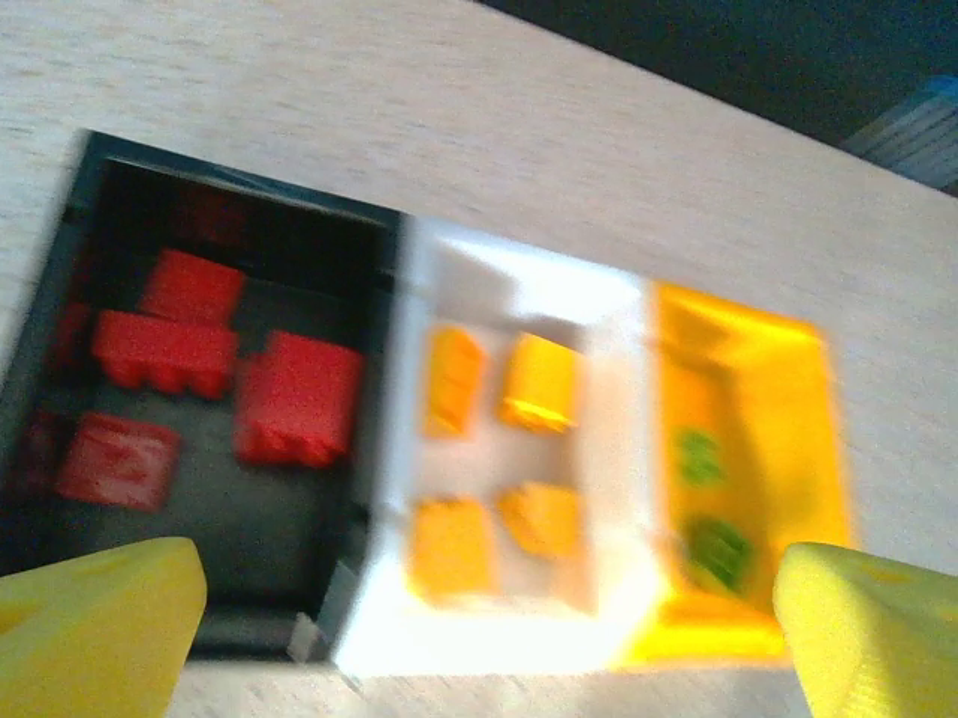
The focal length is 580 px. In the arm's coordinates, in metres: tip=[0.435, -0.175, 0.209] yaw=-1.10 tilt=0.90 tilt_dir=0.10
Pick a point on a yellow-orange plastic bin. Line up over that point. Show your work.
Yellow-orange plastic bin: pixel (741, 337)
Spot straight below the gripper: (339, 567)
Gap right in the picture ~ 0.209 m
Gap up in the picture ~ 0.122 m
Picture right, in the arm's axes = (cos(yaw), sin(yaw)) = (cos(-1.10), sin(-1.10)) = (0.454, -0.891)
Picture up, in the arm's axes = (-sin(yaw), cos(yaw)) = (0.891, 0.454)
Move = gap right * picture right + gap up * picture up = 0.209 * (0.454, -0.891) + 0.122 * (0.891, 0.454) = (0.204, -0.131) m
New position = tip + move = (0.435, -0.175) + (0.204, -0.131) = (0.639, -0.306) m
Length of the move = sqrt(0.204**2 + (-0.131)**2) = 0.242 m
Lined up before moving (within 0.02 m)? 0.242 >= 0.02, so no
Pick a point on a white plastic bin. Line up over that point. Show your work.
White plastic bin: pixel (515, 269)
Spot straight below the gripper: (339, 567)
Gap right in the picture ~ 0.068 m
Gap up in the picture ~ 0.129 m
Picture right, in the arm's axes = (cos(yaw), sin(yaw)) = (cos(-1.10), sin(-1.10)) = (0.454, -0.891)
Picture up, in the arm's axes = (-sin(yaw), cos(yaw)) = (0.891, 0.454)
Move = gap right * picture right + gap up * picture up = 0.068 * (0.454, -0.891) + 0.129 * (0.891, 0.454) = (0.146, -0.002) m
New position = tip + move = (0.435, -0.175) + (0.146, -0.002) = (0.581, -0.177) m
Length of the move = sqrt(0.146**2 + (-0.002)**2) = 0.146 m
Lined up before moving (within 0.02 m)? 0.146 >= 0.02, so no
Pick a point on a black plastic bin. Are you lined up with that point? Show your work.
Black plastic bin: pixel (240, 187)
Spot straight below the gripper: (339, 567)
Gap right in the picture ~ -0.052 m
Gap up in the picture ~ 0.134 m
Picture right, in the arm's axes = (cos(yaw), sin(yaw)) = (cos(-1.10), sin(-1.10)) = (0.454, -0.891)
Picture up, in the arm's axes = (-sin(yaw), cos(yaw)) = (0.891, 0.454)
Move = gap right * picture right + gap up * picture up = -0.052 * (0.454, -0.891) + 0.134 * (0.891, 0.454) = (0.096, 0.107) m
New position = tip + move = (0.435, -0.175) + (0.096, 0.107) = (0.531, -0.068) m
Length of the move = sqrt(0.096**2 + 0.107**2) = 0.144 m
Lined up (within 0.02 m)? 0.144 >= 0.02, so no
